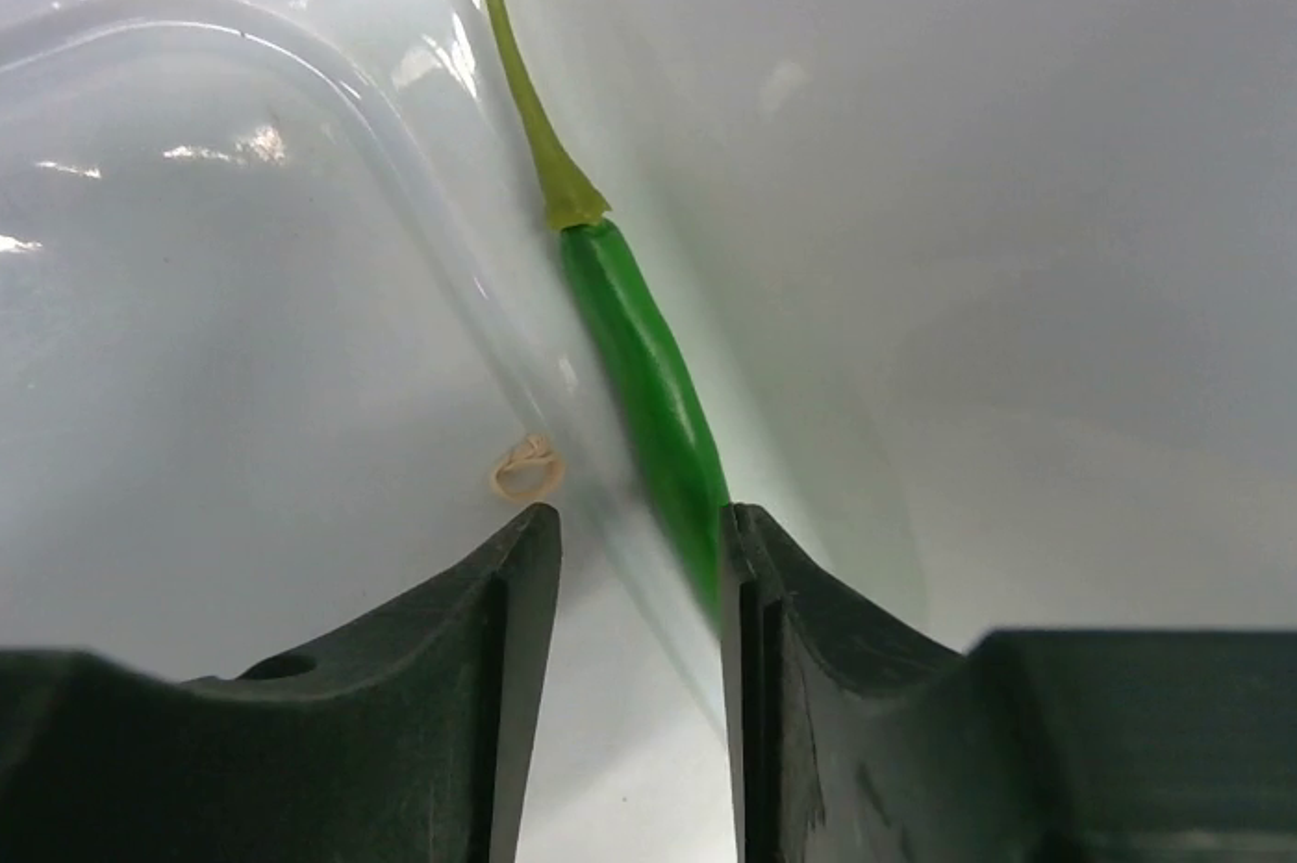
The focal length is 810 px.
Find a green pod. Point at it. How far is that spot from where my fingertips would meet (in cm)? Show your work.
Where the fingertips would meet: at (636, 519), depth ~ 14.9 cm
Green pod: at (649, 380), depth ~ 15.4 cm
Ahead = object depth - fingertip depth = 15.4 - 14.9 = 0.5 cm
Right of the fingertips ~ 0.2 cm
Down from the fingertips ~ -2.6 cm
Straight-line distance = sqrt(ahead**2 + right**2 + down**2) = sqrt(0.5**2 + 0.2**2 + (-2.6)**2) = 2.7 cm
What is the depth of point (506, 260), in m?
0.143
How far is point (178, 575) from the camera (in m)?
0.127
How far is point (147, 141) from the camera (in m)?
0.114
